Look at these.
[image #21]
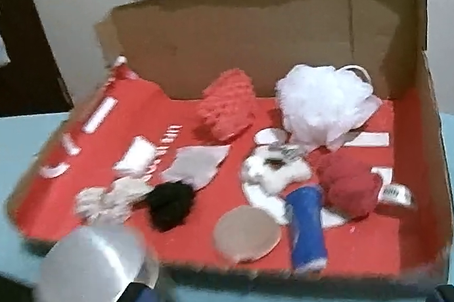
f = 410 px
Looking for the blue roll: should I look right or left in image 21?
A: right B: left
A
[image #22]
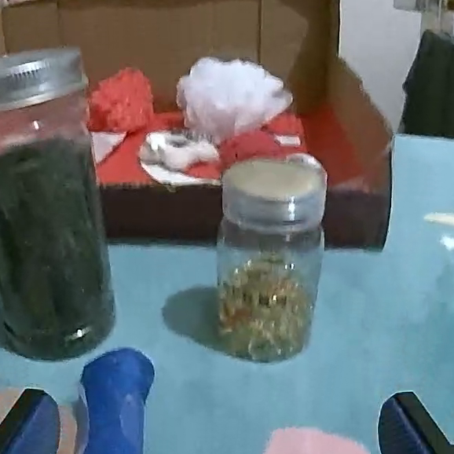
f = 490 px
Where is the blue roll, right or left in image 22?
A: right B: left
B
